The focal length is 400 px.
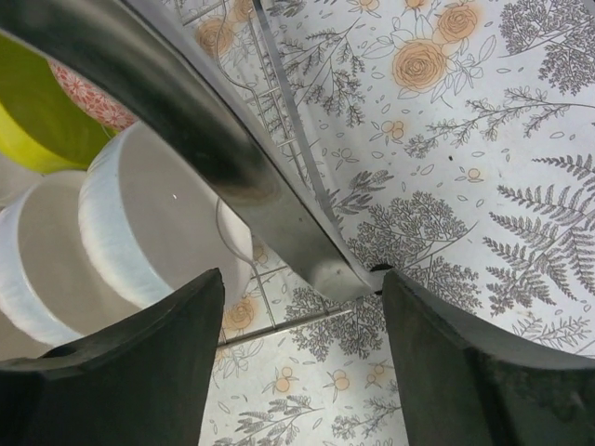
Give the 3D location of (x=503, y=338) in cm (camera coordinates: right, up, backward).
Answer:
(4.2, -2.4, -8.1)

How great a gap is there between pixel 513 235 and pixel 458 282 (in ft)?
0.161

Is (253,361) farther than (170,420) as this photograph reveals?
Yes

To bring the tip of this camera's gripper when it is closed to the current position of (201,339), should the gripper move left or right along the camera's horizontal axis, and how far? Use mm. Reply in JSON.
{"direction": "left", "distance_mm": 30}

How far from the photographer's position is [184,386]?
10.2cm

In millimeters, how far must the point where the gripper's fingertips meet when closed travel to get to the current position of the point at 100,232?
108

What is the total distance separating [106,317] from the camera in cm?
21.6

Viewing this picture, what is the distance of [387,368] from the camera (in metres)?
0.289

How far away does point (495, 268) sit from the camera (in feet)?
0.896

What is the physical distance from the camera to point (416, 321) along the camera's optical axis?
0.102 metres

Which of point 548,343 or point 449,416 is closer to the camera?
point 449,416

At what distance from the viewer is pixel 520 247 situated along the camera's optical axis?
27.0cm

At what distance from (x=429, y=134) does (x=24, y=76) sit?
276 mm

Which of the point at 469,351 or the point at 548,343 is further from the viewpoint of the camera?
the point at 548,343

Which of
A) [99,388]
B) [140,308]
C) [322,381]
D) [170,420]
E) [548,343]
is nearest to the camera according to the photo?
[99,388]

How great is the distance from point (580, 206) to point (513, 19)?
141 mm

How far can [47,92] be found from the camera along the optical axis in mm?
265

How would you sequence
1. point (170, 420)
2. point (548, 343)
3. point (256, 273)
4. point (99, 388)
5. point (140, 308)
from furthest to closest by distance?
1. point (256, 273)
2. point (548, 343)
3. point (140, 308)
4. point (170, 420)
5. point (99, 388)

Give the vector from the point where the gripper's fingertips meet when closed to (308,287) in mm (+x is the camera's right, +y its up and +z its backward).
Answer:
(7, -30, -165)

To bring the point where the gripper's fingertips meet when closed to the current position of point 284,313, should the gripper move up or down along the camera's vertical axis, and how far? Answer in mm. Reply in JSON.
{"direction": "down", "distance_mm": 51}

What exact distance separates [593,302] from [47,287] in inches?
12.81

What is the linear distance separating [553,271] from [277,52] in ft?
0.880

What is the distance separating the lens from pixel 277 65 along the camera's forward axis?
33.8 centimetres

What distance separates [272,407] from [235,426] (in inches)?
1.44

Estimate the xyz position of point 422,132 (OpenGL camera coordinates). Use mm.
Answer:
(93, 67, -297)

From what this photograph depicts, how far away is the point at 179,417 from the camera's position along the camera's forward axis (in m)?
0.098

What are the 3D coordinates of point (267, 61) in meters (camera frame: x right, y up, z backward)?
(-0.025, 0.136, -0.341)
